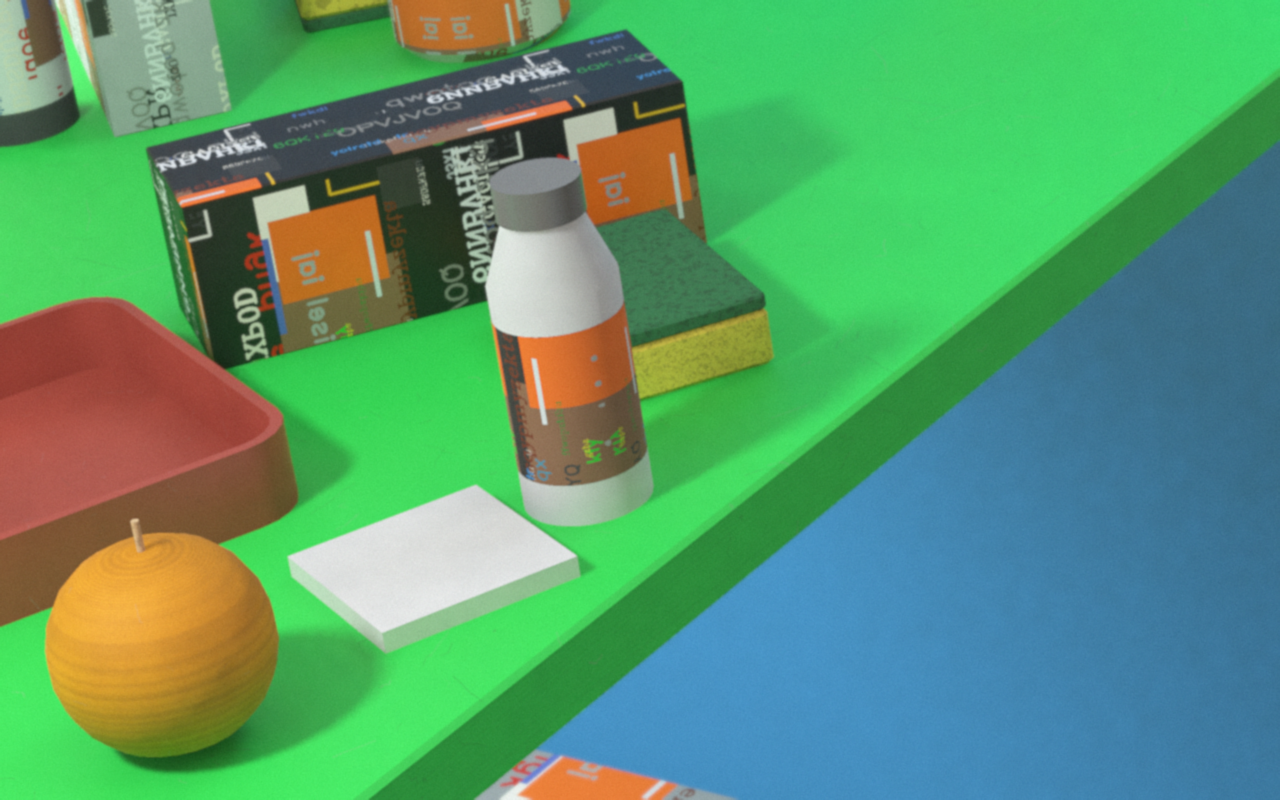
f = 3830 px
Judging from the image, how far is pixel x=160, y=170 from the box at x=405, y=192, in m? Tell me briefly.
Just about 0.1 metres.
What's the as-the-crow-flies distance from pixel x=614, y=220 to pixel x=528, y=539, in m? Answer in a sentence.
It comes to 0.2 metres.
What distance separates the tile at x=433, y=568 from the camera, in m? Tell me briefly.
About 1.2 metres.
The bottle at x=564, y=350 — depth, in m? Tell me briefly.
Somewhere near 1.2 metres.
